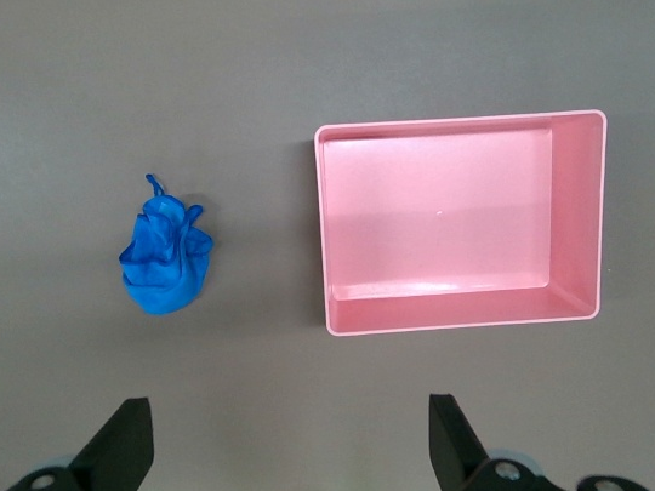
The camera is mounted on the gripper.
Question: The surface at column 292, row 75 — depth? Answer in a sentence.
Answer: From the lens, the surface at column 292, row 75 is about 0.583m away.

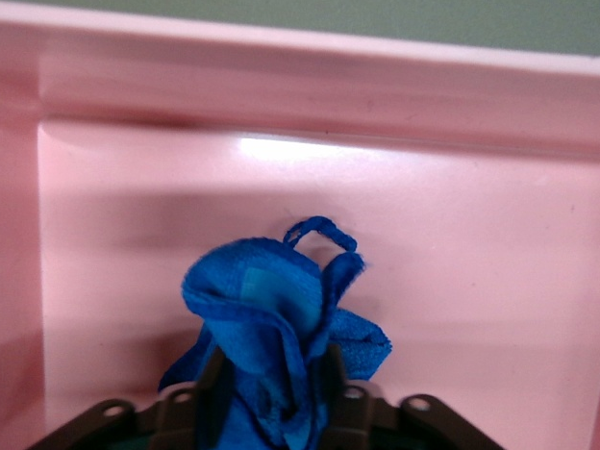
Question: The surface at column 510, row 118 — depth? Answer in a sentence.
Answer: From the lens, the surface at column 510, row 118 is about 0.122m away.

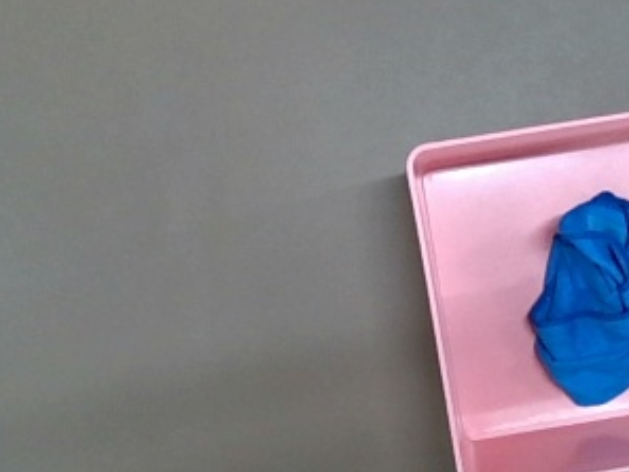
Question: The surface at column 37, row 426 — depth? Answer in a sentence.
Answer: From the lens, the surface at column 37, row 426 is about 0.675m away.

